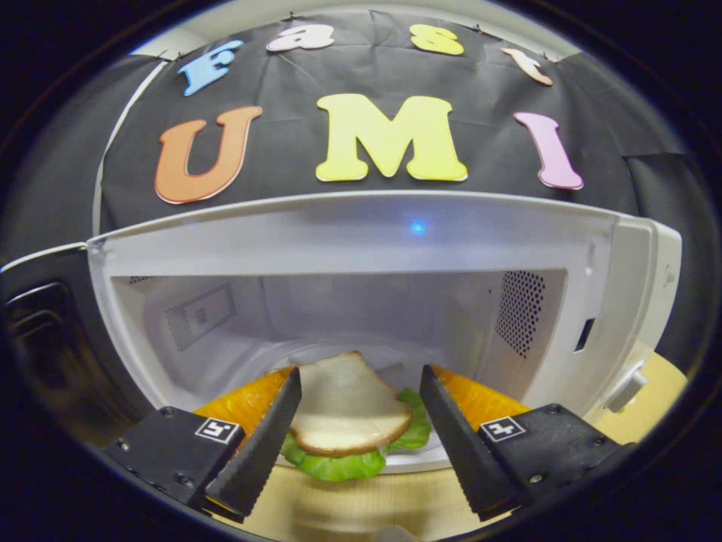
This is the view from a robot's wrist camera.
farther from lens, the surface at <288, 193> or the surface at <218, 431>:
the surface at <288, 193>
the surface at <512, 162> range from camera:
48.4 cm
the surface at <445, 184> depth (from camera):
51.5 cm
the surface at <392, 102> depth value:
48.8 cm
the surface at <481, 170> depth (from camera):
50.2 cm
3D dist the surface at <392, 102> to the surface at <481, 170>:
30.9 cm
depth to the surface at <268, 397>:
9.7 cm
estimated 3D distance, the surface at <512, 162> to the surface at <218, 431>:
73.5 cm
